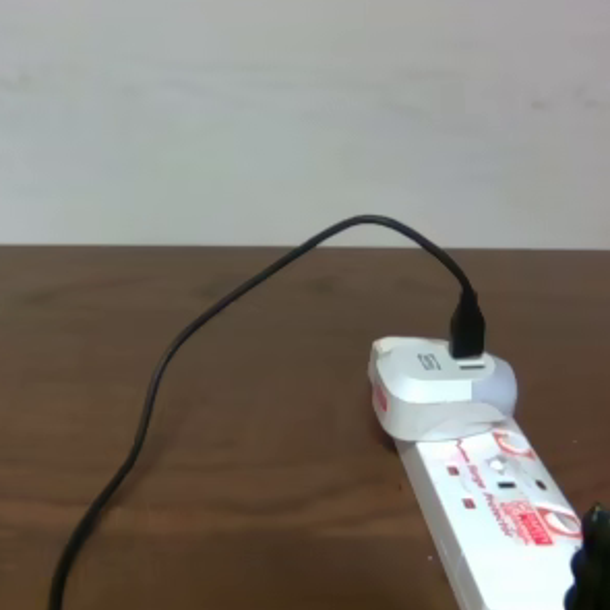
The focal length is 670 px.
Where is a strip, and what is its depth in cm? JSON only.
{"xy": [497, 524], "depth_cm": 29.3}
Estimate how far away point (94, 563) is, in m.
0.306
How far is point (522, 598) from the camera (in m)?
0.263
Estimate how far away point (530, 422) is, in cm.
39.9
